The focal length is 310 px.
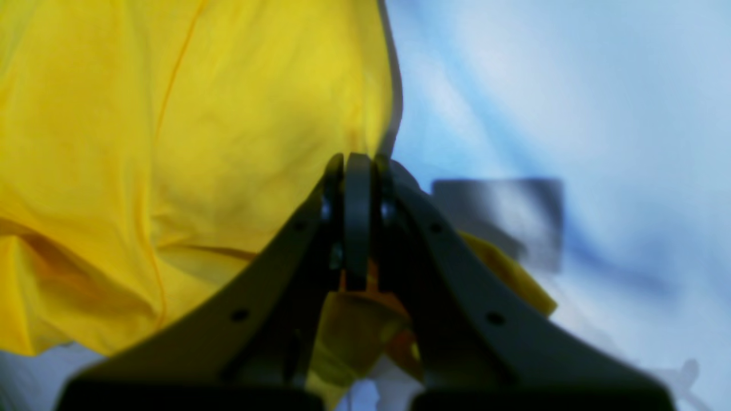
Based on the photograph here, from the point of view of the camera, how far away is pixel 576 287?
0.112 meters

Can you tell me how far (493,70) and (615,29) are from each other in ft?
0.118

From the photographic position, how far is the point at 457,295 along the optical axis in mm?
61

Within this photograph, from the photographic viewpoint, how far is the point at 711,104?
9.1cm

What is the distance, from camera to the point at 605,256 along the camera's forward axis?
10.7 cm

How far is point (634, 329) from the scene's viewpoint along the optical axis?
109 millimetres

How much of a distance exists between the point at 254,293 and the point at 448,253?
0.143ft

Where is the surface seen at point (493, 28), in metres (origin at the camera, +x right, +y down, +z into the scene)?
(0.042, -0.059, 0.104)

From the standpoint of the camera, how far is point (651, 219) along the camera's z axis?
10.1 cm

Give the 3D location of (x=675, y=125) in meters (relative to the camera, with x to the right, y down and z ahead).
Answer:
(0.095, -0.025, 0.095)

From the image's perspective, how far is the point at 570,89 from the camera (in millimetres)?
101

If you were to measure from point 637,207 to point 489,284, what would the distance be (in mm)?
75

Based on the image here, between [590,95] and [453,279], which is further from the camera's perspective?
[590,95]

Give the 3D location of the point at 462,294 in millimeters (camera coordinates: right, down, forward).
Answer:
(19, 17, 62)

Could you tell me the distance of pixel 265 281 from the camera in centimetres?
6.7

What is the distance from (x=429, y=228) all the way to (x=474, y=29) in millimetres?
72

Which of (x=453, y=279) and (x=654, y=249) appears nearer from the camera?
(x=453, y=279)

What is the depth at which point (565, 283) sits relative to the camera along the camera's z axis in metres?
0.112

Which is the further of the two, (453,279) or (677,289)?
(677,289)

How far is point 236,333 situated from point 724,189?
141 millimetres
